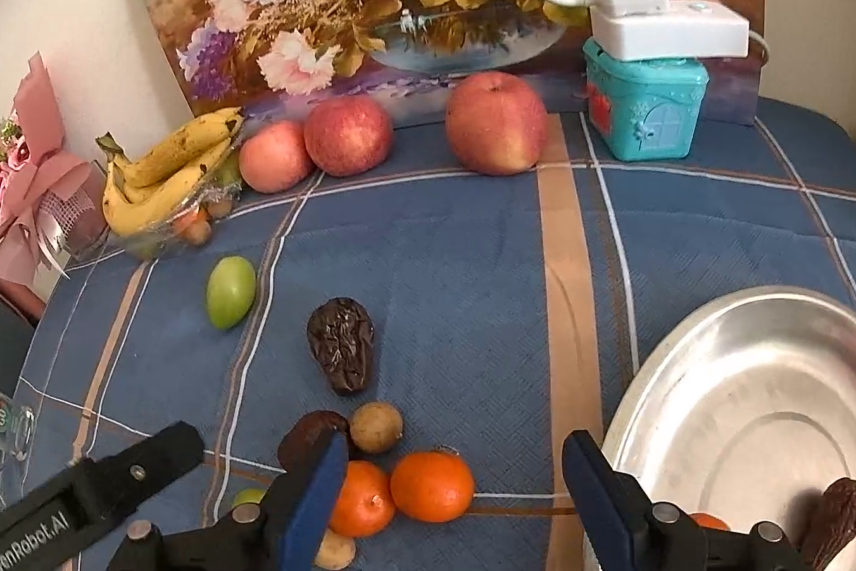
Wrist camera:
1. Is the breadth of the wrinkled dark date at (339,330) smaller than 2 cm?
Nope.
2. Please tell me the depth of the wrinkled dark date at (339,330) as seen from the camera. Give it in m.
0.202 m.
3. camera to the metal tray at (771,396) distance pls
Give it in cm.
15.6 cm.
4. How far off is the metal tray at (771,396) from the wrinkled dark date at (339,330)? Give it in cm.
24.1 cm.
